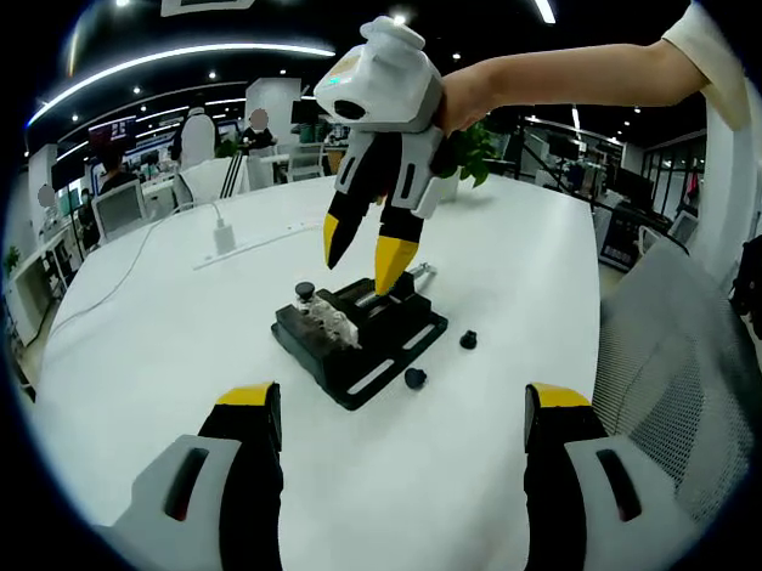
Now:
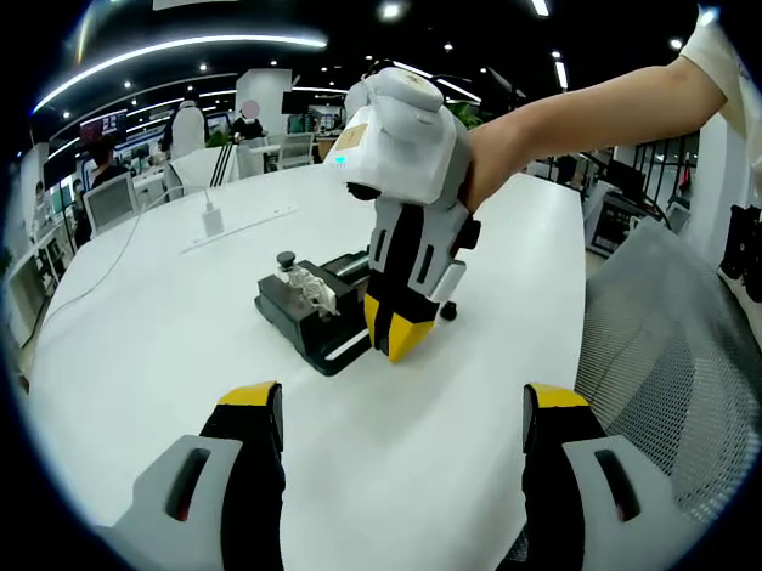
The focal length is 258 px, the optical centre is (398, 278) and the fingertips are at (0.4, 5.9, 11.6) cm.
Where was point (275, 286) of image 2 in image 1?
[294, 317]
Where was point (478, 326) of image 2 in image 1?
[491, 344]
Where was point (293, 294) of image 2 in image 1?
[313, 327]
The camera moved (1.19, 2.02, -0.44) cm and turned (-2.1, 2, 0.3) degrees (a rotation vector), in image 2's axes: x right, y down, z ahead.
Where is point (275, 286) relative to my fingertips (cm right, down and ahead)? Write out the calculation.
Match in image 1: (294, 317)
Lens distortion: too large to triangulate
Depth ≈ 21.5 cm
Right of the camera ≈ -11.2 cm
Down from the camera ≈ 0.7 cm
From the fingertips = (right, down, depth) - fingertips = (-11.2, 0.7, 21.5) - (0.4, 5.9, 11.6) = (-11.6, -5.2, 9.9) cm
Would closing now pinch that exact spot? no
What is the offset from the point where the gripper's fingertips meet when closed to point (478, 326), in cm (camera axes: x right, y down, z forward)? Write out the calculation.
Match in image 1: (491, 344)
Lens distortion: too large to triangulate
Depth ≈ 25.5 cm
Right of the camera ≈ 8.3 cm
Down from the camera ≈ 4.9 cm
From the fingertips = (right, down, depth) - fingertips = (8.3, 4.9, 25.5) - (0.4, 5.9, 11.6) = (7.9, -1.0, 13.9) cm
Would closing now pinch that exact spot? no
